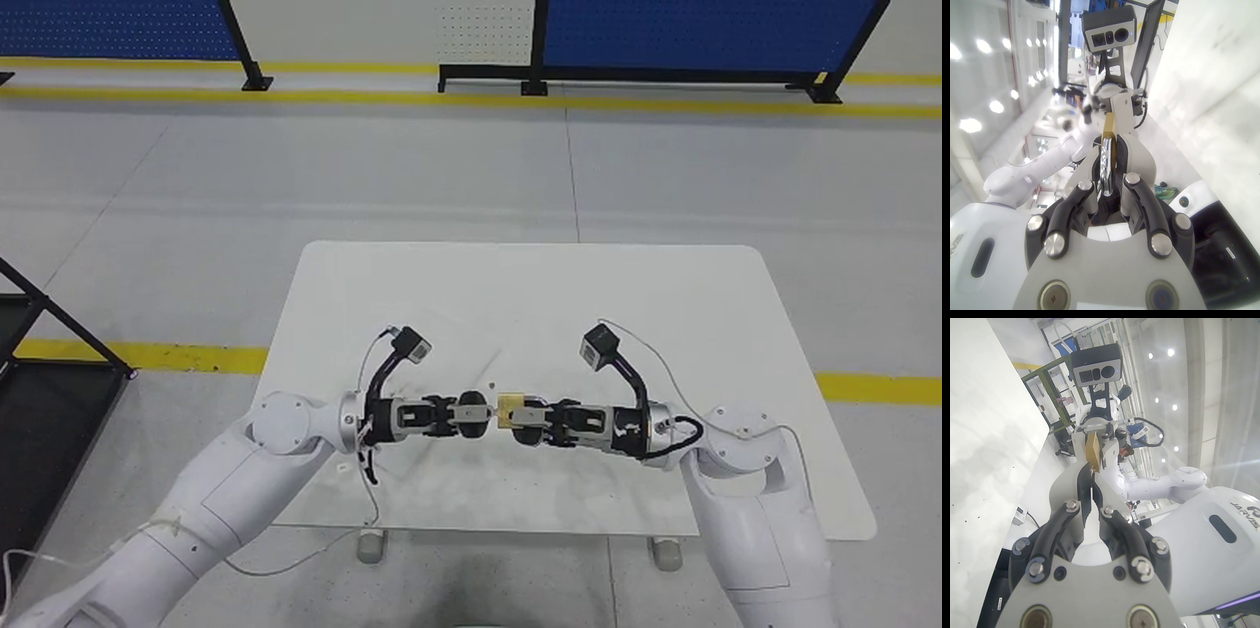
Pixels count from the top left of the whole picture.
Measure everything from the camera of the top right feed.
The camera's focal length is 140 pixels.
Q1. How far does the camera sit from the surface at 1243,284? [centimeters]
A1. approximately 41.7 centimetres

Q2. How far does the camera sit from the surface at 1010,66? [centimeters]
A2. approximately 420.2 centimetres

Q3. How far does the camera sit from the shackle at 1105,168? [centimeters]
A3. approximately 10.2 centimetres

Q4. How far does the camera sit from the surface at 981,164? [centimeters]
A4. approximately 376.5 centimetres

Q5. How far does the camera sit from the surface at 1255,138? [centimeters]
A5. approximately 17.3 centimetres

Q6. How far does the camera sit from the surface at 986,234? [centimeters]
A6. approximately 28.9 centimetres

